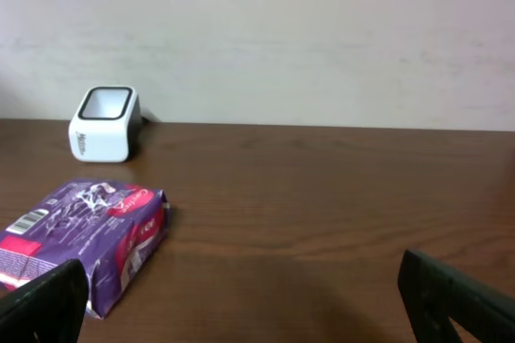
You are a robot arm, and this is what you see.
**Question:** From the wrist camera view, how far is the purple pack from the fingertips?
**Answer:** 0.218 meters

